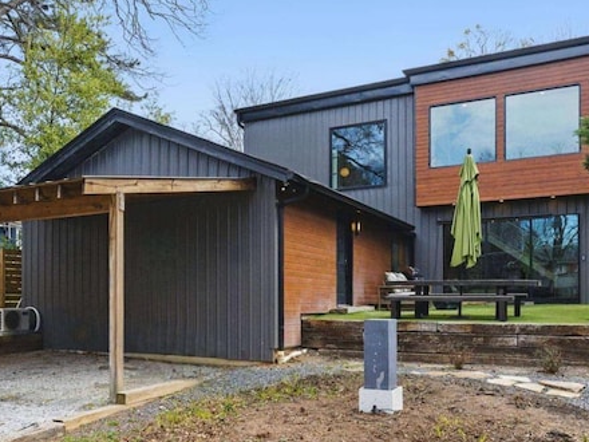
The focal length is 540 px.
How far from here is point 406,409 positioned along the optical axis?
4.60m

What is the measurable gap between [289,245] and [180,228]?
178cm

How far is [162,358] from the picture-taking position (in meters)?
8.25

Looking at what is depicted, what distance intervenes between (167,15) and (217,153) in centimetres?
940

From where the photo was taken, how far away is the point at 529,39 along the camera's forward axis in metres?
21.9

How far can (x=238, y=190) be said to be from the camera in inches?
310

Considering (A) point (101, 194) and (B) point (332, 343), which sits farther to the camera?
(B) point (332, 343)

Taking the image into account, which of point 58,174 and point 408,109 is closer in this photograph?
point 58,174

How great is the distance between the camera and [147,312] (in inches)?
340

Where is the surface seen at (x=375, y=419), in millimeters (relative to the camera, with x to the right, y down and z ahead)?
(631, 1560, 4269)

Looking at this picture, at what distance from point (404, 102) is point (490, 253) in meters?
3.92

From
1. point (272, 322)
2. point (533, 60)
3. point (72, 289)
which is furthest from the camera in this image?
point (533, 60)

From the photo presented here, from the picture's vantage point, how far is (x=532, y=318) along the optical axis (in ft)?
26.8

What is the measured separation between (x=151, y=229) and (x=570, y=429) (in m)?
6.45

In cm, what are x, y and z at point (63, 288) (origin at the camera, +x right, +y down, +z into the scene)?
(-412, 120, 942)

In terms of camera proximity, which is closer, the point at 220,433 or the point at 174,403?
the point at 220,433

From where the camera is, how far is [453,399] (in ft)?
16.2

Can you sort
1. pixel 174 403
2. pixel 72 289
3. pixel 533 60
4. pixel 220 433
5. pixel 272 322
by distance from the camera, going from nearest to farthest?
pixel 220 433, pixel 174 403, pixel 272 322, pixel 72 289, pixel 533 60

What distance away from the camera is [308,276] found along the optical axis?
8.74m

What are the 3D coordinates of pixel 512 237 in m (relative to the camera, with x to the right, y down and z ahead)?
(4.60, 0.37, 11.91)

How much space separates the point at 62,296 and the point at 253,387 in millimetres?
5119

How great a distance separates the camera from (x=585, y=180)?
36.5 ft

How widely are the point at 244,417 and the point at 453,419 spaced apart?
1.66m
